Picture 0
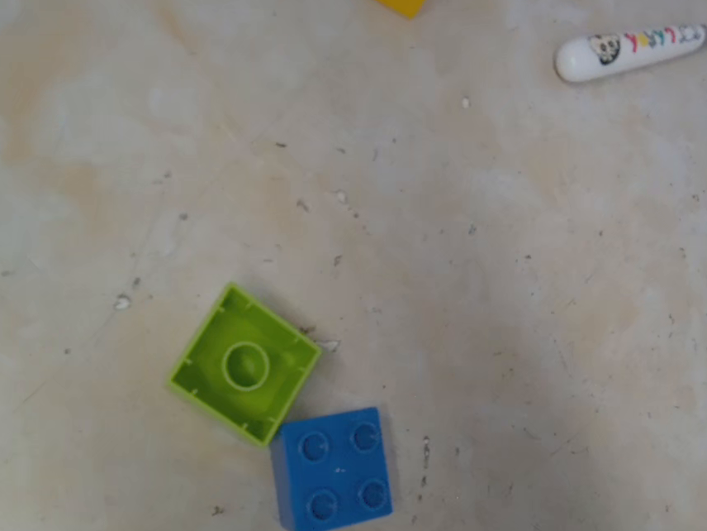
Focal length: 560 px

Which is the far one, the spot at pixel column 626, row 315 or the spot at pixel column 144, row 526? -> The spot at pixel column 626, row 315
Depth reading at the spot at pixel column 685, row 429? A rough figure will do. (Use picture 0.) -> 9 inches
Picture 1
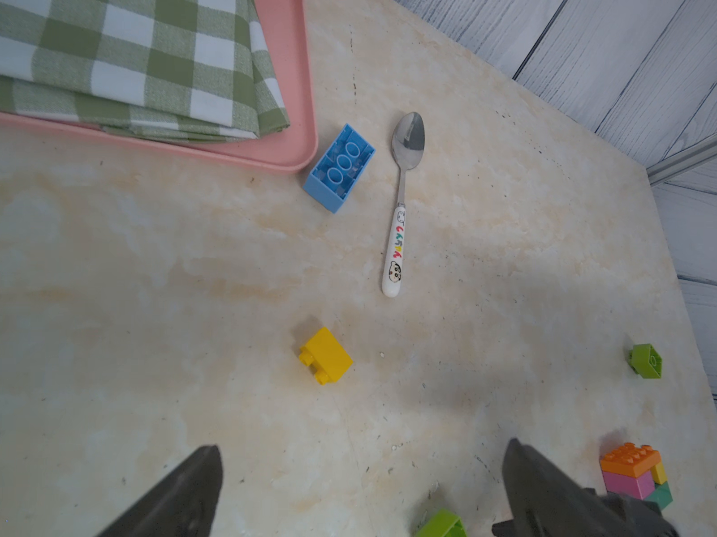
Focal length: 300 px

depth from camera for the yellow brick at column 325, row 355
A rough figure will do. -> 8 inches
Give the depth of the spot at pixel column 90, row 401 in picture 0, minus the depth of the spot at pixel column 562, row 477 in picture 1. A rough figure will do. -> 3 inches
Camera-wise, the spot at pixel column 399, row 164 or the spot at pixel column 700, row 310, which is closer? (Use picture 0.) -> The spot at pixel column 399, row 164
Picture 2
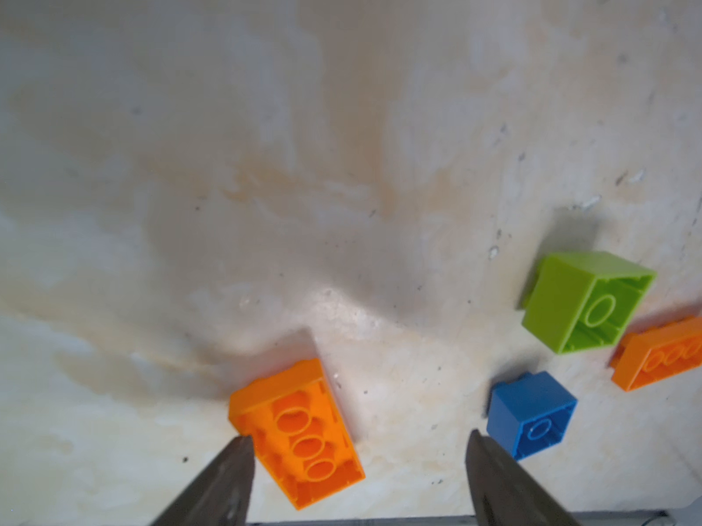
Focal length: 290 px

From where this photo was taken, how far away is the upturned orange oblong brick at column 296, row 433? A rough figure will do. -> 4 inches
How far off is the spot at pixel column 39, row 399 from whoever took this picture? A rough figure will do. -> 3 inches
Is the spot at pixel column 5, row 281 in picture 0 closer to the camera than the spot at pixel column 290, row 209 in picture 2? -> No
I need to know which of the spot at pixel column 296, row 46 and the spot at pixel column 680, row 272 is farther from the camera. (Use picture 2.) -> The spot at pixel column 680, row 272
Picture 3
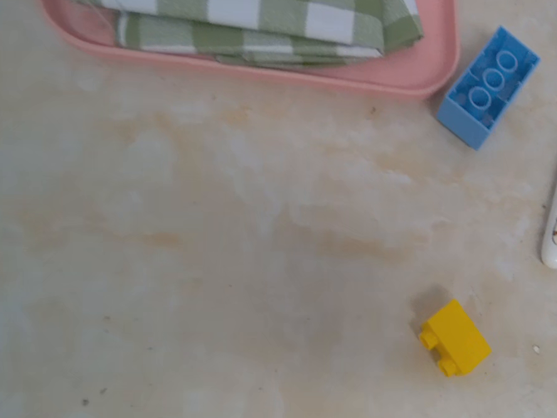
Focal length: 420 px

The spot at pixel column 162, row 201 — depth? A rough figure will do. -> 11 inches
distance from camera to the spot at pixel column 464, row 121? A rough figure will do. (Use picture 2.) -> 3 inches
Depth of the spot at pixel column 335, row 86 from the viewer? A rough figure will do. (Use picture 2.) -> 3 inches
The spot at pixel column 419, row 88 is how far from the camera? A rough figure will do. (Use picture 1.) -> 14 inches
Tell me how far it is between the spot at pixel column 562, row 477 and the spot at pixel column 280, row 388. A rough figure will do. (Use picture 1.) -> 6 inches
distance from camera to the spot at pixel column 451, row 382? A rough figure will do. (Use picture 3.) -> 9 inches
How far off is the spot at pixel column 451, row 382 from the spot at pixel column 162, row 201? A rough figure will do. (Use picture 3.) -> 8 inches
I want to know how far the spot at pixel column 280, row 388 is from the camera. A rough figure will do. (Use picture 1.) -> 8 inches
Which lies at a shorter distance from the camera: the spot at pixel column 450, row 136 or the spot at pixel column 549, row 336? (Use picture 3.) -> The spot at pixel column 549, row 336
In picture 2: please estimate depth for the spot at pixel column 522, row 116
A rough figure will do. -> 3 inches
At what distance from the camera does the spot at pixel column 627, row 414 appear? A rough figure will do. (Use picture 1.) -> 15 inches
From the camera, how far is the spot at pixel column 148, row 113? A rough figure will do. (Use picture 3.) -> 12 inches
